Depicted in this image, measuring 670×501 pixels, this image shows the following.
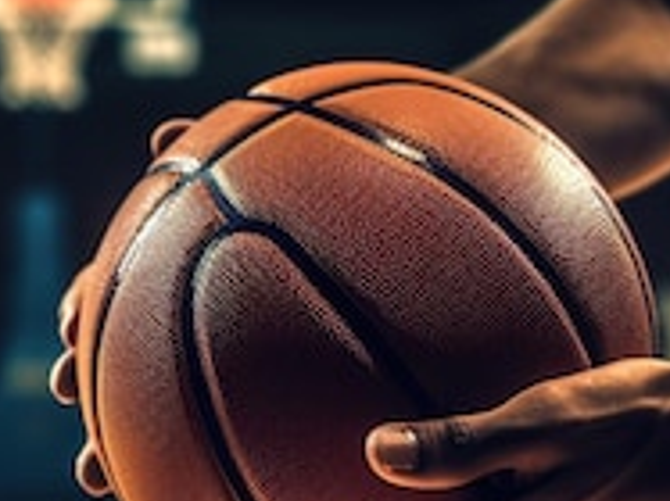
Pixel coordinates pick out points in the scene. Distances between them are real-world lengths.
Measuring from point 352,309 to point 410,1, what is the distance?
1541 centimetres

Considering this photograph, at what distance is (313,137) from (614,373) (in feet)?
1.06

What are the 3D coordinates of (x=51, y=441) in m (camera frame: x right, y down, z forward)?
(-1.38, 0.94, 9.14)

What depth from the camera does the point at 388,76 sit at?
3.76 feet

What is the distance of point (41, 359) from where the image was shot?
30.0 ft

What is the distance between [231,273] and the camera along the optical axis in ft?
3.31

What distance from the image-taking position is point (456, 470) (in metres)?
0.77

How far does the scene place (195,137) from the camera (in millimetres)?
1104

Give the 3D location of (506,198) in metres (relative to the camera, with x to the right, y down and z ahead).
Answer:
(0.09, -0.03, 1.06)

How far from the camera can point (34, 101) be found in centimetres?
1052

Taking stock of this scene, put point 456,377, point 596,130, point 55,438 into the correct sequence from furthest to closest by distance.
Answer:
point 55,438, point 596,130, point 456,377

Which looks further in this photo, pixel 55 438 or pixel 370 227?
pixel 55 438

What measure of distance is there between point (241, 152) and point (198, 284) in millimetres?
95

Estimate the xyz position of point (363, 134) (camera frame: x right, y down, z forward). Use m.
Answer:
(0.02, -0.07, 1.09)

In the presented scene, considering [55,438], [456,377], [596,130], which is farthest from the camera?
[55,438]

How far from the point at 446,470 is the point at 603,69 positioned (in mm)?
565

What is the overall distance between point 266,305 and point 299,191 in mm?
86

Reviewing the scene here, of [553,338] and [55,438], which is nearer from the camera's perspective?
[553,338]

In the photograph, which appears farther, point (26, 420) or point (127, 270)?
point (26, 420)

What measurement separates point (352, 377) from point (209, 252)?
12 cm

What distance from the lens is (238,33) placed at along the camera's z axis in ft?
51.2

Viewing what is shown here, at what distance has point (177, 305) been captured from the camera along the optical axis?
102cm

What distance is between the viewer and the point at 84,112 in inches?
611
